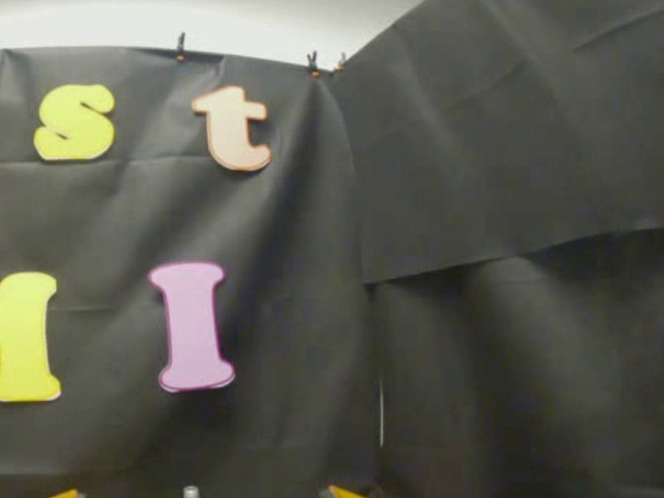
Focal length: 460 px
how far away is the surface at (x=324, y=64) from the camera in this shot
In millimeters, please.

1486mm or so.

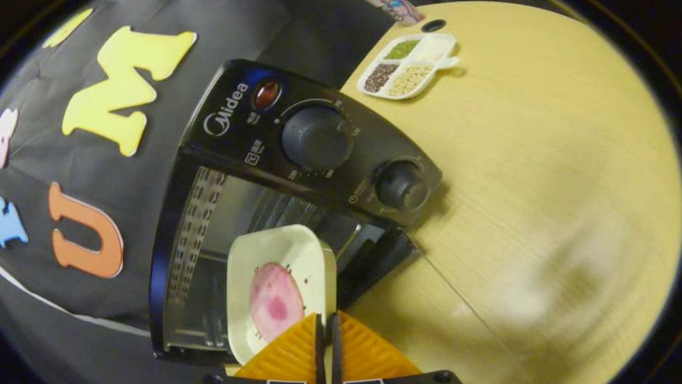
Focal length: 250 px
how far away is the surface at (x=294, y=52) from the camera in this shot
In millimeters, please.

503mm or so.

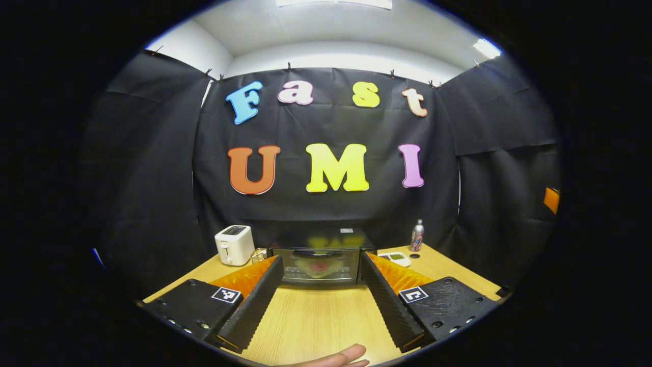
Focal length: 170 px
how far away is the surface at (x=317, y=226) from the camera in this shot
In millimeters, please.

913mm or so.

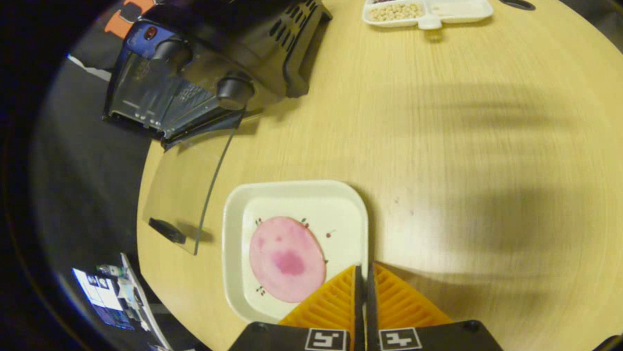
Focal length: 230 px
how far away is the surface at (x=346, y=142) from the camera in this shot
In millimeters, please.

194mm or so.

